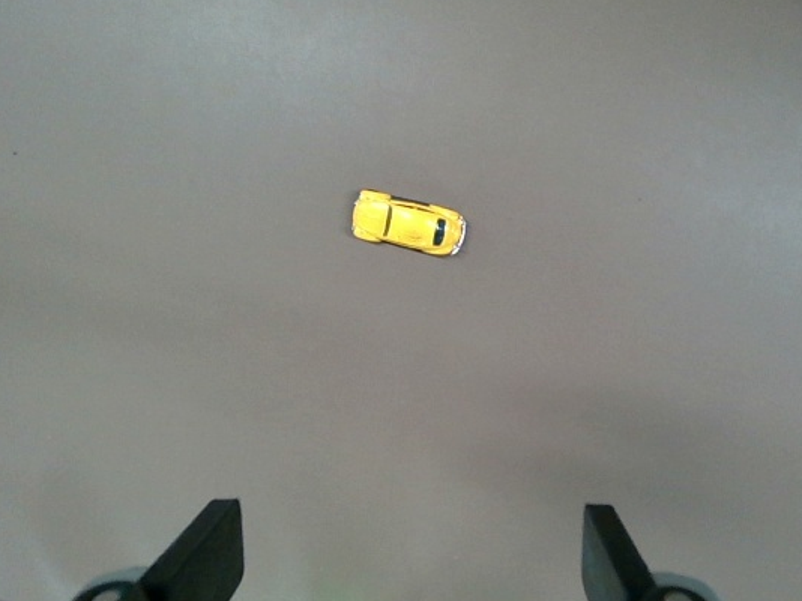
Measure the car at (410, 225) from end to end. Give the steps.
Real span ≈ 10.9 cm
Edge pixels: (353, 212), (464, 238)
Span in pixels = sqrt((464 - 353)^2 + (238 - 212)^2) = 114 px
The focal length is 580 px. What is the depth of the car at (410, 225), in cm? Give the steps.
Depth = focal length * real span / span in pixels = 580 * 10.9 / 114 = 55.5 cm
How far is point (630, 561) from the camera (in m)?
0.118
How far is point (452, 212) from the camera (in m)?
0.561
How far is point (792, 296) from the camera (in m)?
0.585
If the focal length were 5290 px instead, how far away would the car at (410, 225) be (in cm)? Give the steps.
Depth = focal length * real span / span in pixels = 5290 * 10.9 / 114 = 505.8 cm
